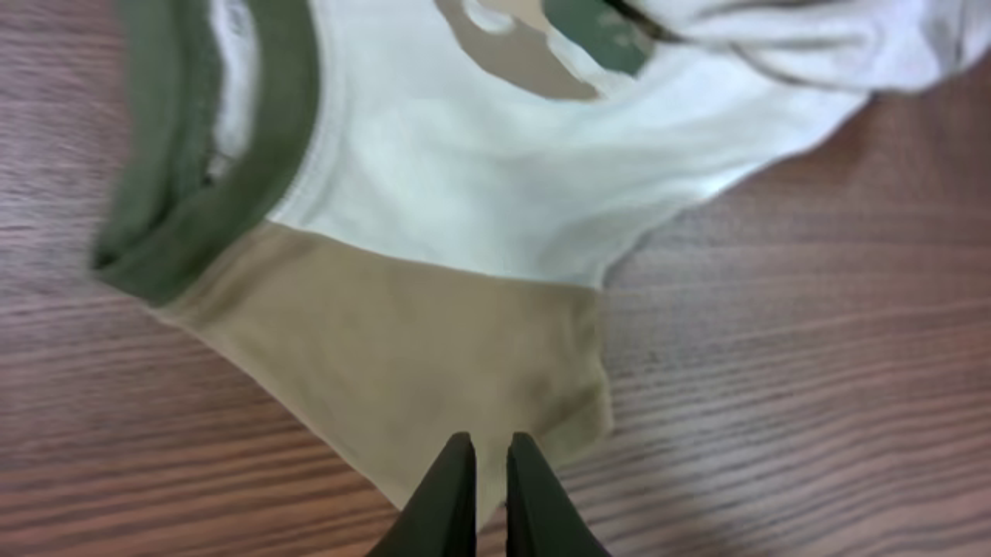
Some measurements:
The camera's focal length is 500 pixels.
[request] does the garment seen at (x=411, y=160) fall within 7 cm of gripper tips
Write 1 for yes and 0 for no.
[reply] 0
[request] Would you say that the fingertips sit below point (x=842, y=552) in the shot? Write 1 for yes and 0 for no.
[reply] 0
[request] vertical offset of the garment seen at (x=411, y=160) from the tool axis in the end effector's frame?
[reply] up by 3.8 cm
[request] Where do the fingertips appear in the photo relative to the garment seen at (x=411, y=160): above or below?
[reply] below
